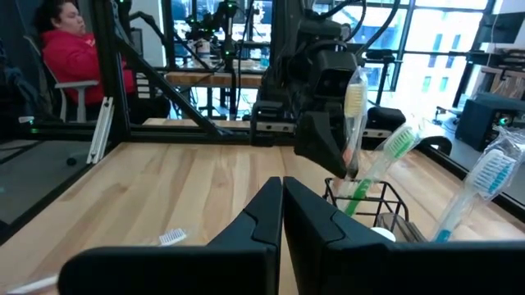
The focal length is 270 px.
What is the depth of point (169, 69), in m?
1.638
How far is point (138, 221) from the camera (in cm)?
37.0
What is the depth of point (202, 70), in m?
1.627
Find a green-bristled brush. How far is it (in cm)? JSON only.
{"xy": [399, 143], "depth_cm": 21.0}
